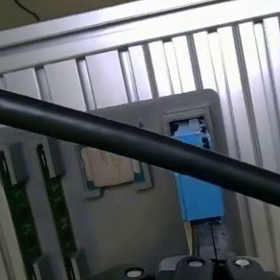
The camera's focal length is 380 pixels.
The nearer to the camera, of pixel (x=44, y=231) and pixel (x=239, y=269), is pixel (x=239, y=269).
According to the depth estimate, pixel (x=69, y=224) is 0.354 metres from the camera.
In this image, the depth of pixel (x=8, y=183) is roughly 0.340 metres.
